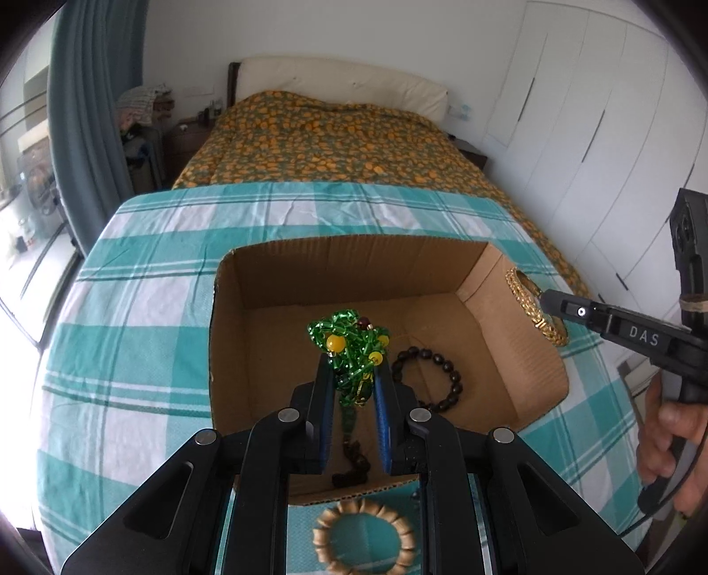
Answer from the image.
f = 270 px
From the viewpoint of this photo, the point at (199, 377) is 22.3 cm away.
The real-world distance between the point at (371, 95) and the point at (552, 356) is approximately 208.5 cm.
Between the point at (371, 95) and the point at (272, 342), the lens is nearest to the point at (272, 342).
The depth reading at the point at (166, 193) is 41.3 cm.
